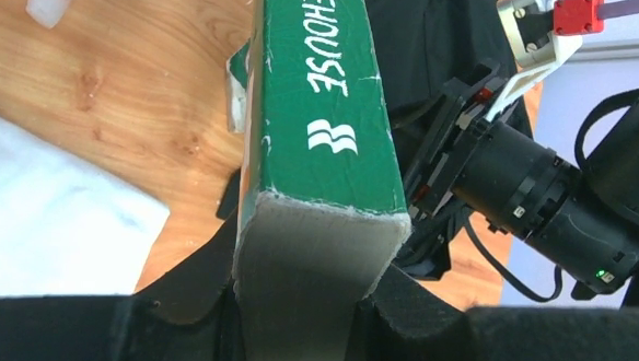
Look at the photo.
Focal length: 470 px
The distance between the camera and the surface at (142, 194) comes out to 337 millimetres.
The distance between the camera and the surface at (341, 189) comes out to 64 millimetres.
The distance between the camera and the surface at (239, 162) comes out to 413 millimetres.
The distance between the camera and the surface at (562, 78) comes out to 962 millimetres.
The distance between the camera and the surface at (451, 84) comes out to 277 millimetres.
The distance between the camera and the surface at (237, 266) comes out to 70 millimetres.
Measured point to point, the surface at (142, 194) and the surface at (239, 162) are 98 millimetres apart.
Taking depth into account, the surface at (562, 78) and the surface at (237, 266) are 1049 millimetres apart.
